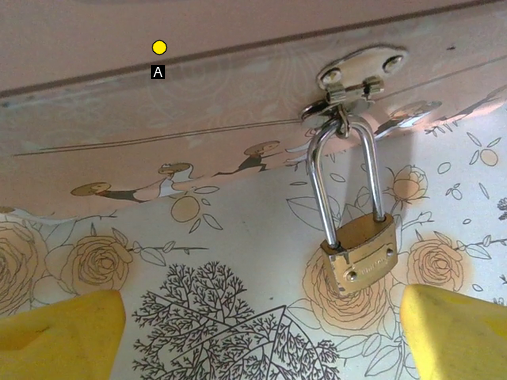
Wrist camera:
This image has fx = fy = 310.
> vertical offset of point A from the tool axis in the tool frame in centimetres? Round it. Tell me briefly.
Jog 7 cm up.
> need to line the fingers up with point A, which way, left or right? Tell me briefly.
Looks like left.
